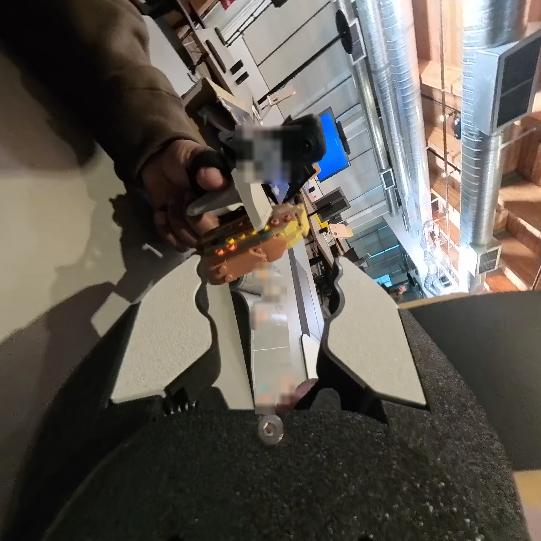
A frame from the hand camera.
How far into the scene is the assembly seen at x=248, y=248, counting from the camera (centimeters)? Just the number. 14.0
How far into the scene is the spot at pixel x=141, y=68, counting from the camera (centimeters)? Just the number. 22.2
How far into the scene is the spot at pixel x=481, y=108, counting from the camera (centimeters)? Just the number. 218.3
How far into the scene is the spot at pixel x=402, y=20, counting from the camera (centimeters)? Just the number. 328.4
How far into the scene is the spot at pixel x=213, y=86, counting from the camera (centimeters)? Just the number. 41.7
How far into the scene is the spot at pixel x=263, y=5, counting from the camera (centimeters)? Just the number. 391.4
